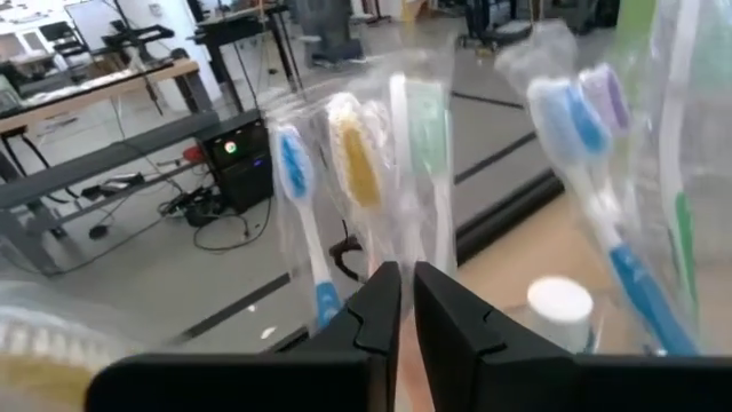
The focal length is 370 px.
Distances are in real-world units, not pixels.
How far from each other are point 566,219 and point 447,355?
28.6 cm

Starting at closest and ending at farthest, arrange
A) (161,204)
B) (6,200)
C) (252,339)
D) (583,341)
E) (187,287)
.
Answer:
1. (583,341)
2. (252,339)
3. (187,287)
4. (6,200)
5. (161,204)

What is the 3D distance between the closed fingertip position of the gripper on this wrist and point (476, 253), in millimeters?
206

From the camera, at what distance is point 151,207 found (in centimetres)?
253.6

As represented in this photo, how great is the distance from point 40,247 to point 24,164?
2.069 ft

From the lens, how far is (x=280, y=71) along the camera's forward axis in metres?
2.996

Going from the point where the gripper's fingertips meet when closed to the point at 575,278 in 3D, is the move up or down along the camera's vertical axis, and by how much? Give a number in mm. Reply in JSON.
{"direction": "down", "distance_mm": 30}

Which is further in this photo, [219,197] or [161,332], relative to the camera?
[219,197]

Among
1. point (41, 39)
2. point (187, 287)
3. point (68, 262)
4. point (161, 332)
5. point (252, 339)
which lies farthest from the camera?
point (41, 39)

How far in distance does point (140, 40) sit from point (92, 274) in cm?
165.8

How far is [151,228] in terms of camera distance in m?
2.310

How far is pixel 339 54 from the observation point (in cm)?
318.0

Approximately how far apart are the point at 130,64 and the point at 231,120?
34.05 inches

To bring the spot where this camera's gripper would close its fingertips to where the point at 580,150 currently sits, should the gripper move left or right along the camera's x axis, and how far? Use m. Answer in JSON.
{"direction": "right", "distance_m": 0.056}

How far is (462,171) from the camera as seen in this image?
2112 millimetres

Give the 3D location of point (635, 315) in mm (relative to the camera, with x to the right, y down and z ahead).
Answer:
(98, 39, 134)

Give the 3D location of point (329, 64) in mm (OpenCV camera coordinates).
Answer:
(-340, -1262, 3211)

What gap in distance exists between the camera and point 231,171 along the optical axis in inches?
84.22

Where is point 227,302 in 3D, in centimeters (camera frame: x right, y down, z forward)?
(-60.7, 39.6, 157.8)

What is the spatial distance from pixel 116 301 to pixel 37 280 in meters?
0.746

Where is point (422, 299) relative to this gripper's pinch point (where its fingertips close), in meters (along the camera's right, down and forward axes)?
(0.003, 0.003, -0.018)

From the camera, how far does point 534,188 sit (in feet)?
1.092

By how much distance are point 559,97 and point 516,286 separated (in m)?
0.185

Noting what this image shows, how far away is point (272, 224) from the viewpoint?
201.1 centimetres

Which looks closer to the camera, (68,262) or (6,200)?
(6,200)

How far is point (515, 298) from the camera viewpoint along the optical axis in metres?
0.258

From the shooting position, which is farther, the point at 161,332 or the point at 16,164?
the point at 16,164
